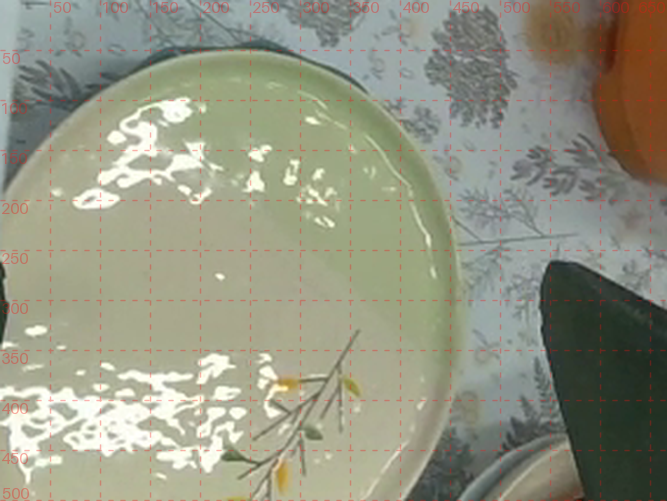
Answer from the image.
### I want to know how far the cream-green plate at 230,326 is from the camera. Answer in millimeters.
348 mm

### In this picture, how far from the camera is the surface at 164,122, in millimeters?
324 mm

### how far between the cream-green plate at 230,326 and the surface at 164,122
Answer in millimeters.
81 mm

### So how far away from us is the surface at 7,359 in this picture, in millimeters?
300 mm

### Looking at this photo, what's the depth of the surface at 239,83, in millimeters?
337 mm

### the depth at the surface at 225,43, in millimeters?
391 mm

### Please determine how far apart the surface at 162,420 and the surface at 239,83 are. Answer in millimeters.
126 mm

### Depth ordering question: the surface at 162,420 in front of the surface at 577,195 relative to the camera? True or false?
True

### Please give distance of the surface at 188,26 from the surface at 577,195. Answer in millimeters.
239 mm

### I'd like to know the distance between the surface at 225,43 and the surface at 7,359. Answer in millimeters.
166 mm

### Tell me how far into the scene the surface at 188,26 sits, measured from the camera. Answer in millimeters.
382 mm

